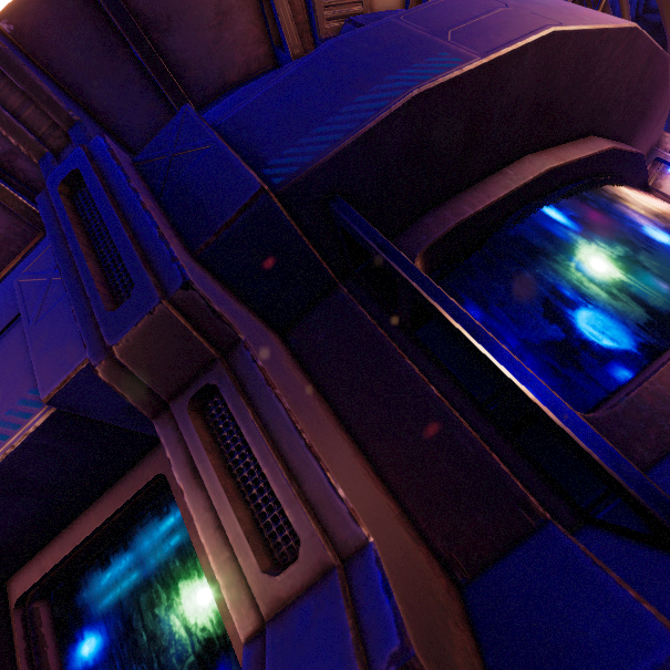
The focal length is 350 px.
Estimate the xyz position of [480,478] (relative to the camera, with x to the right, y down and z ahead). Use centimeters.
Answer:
(51, 50, 123)

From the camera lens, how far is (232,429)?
1072 millimetres

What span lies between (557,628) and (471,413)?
0.72m

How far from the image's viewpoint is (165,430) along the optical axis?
43.5 inches

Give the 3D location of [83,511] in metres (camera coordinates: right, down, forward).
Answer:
(-1.41, 0.99, 2.01)

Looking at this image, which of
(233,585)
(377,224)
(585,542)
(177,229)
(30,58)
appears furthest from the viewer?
(30,58)

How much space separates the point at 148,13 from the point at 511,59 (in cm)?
196

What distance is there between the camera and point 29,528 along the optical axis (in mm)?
1907

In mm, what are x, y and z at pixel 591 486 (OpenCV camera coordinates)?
(852, 503, 1167)

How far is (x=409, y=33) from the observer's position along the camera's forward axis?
5.63 feet

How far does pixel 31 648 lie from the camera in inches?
77.0

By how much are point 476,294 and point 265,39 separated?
2113 mm

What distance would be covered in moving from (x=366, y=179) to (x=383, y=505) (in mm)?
1306

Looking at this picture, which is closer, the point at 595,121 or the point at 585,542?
the point at 585,542

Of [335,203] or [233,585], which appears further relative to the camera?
[335,203]

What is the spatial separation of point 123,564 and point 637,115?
4.56m

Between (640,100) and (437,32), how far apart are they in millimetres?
1882

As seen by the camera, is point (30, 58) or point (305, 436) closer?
point (305, 436)

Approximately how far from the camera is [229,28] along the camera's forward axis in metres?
2.18

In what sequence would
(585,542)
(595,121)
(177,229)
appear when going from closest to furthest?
(585,542)
(177,229)
(595,121)

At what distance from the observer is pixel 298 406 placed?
107cm

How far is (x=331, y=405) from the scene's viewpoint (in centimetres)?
152

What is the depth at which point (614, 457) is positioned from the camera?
918 mm
